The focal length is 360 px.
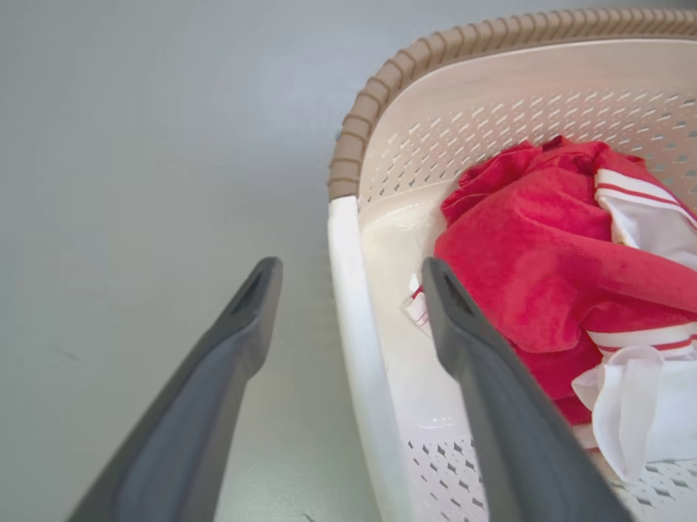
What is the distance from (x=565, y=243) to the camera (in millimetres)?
179

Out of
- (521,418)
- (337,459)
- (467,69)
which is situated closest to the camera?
(521,418)

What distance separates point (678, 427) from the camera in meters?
0.16

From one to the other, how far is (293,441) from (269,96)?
0.25 metres

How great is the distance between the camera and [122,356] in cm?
23.8

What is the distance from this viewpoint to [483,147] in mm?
211

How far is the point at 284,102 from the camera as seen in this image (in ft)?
0.89

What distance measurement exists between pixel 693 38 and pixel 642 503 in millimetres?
215

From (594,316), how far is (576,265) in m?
0.03

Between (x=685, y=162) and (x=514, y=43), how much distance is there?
0.16 m

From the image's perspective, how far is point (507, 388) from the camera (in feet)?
0.22

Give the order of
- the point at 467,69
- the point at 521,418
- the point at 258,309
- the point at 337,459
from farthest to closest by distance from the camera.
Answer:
the point at 337,459 → the point at 467,69 → the point at 258,309 → the point at 521,418

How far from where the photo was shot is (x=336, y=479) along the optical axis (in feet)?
0.76

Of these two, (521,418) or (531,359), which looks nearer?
(521,418)

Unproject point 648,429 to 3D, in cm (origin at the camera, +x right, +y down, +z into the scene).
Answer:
(13.3, 7.5, 15.7)

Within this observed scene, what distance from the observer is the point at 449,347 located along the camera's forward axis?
8.7 cm

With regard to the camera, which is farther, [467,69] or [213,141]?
[213,141]

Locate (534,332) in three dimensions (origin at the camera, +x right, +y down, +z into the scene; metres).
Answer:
(0.093, 0.036, 0.181)

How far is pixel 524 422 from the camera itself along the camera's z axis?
6.2 centimetres

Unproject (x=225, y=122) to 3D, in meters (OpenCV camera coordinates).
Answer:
(-0.094, -0.106, 0.264)

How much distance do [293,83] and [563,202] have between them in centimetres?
20.8

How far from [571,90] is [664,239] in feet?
0.33

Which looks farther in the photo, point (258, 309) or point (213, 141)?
point (213, 141)
